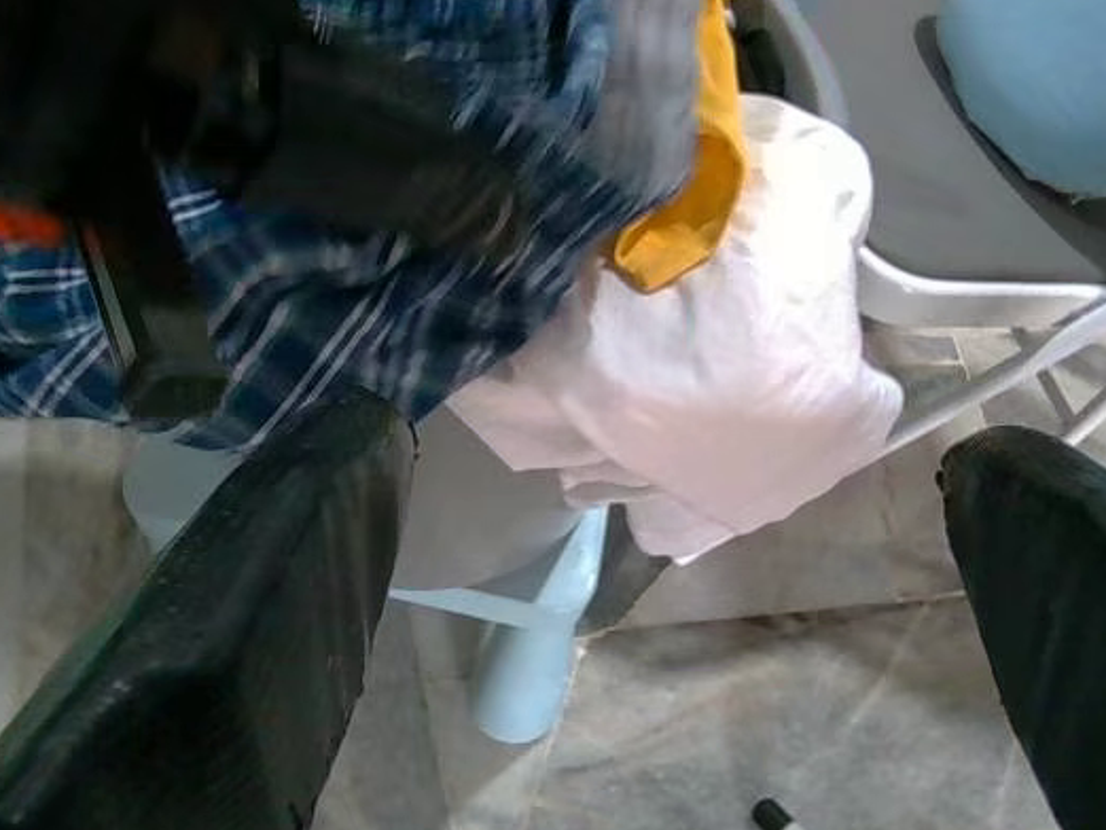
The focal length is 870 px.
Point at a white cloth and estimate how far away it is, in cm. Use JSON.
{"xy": [715, 401], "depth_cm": 26.9}
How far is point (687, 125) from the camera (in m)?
0.270
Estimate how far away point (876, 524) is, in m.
0.981
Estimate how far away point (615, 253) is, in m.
0.270
